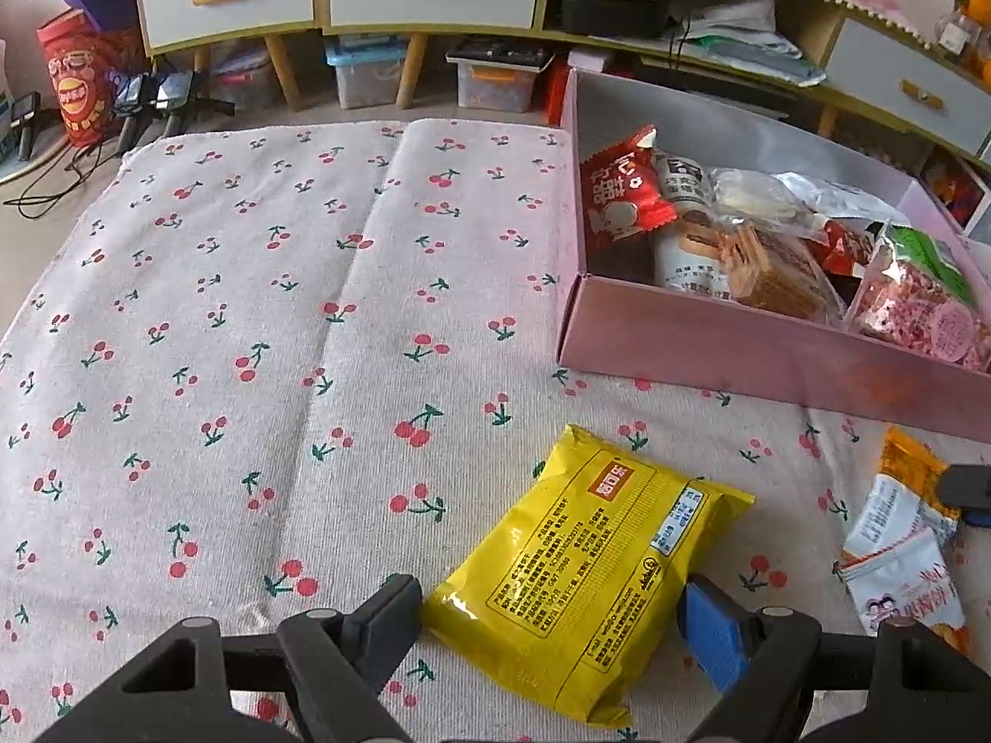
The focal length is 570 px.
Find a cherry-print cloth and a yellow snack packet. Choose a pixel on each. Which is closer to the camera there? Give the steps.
Cherry-print cloth: at (247, 316), depth ≈ 20.1 cm
Yellow snack packet: at (592, 576), depth ≈ 13.6 cm
Depths: 13.6 < 20.1
Closer to the camera: yellow snack packet
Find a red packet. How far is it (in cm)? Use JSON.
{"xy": [619, 194], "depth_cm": 22.1}
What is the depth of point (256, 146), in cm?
26.6
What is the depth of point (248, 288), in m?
0.209
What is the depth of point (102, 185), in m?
0.719
